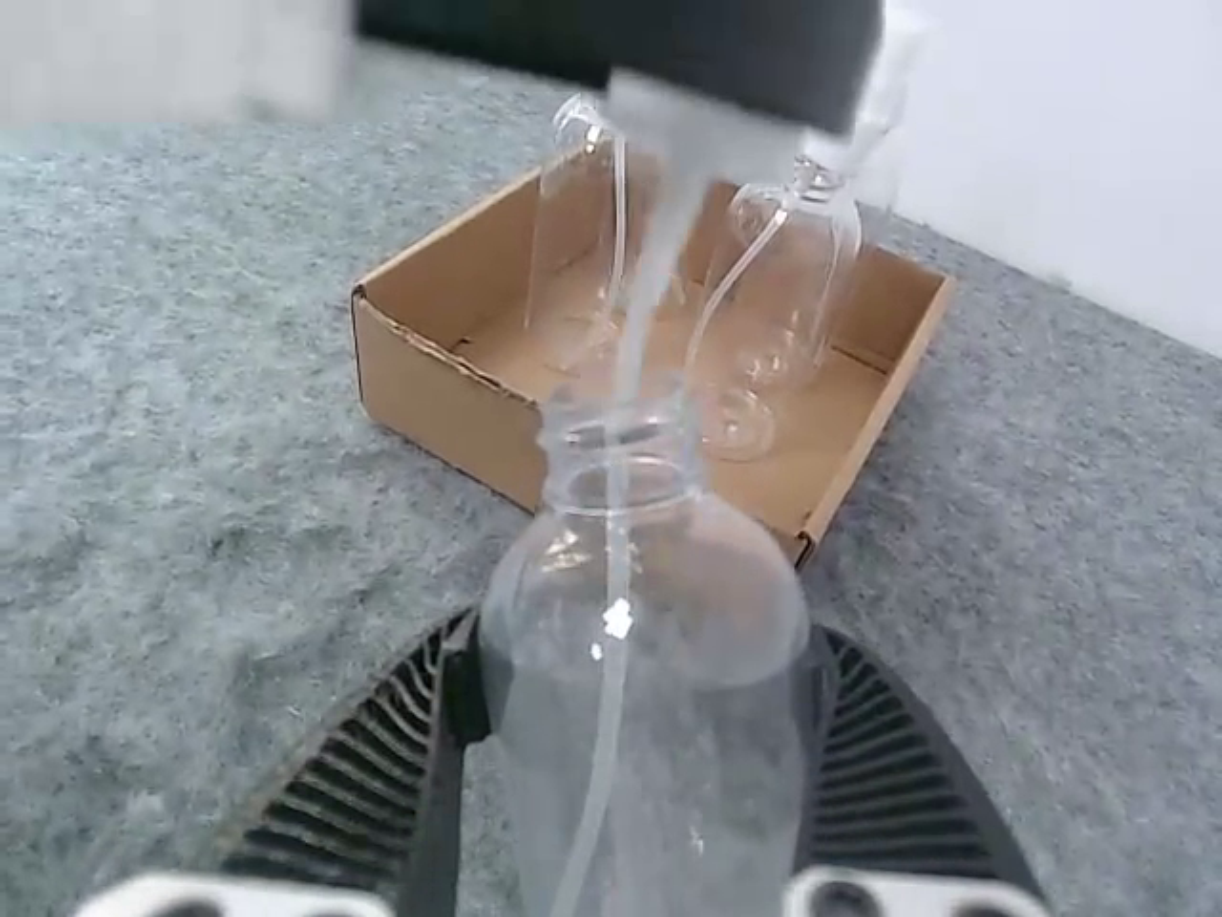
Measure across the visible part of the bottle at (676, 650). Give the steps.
Physical size: about 4.7 cm
Opposite edges: (483, 674), (817, 633)
Apparent size = sqrt((817 - 483)^2 + (674 - 633)^2) = 337 px
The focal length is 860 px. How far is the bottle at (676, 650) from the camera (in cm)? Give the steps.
Depth = focal length * physical size / apparent size = 860 * 4.7 / 337 = 12.0 cm
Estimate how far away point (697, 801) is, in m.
0.116
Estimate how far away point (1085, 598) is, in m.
0.302
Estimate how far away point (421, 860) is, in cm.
8.7
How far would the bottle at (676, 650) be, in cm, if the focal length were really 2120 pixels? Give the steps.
Depth = focal length * physical size / apparent size = 2120 * 4.7 / 337 = 29.6 cm
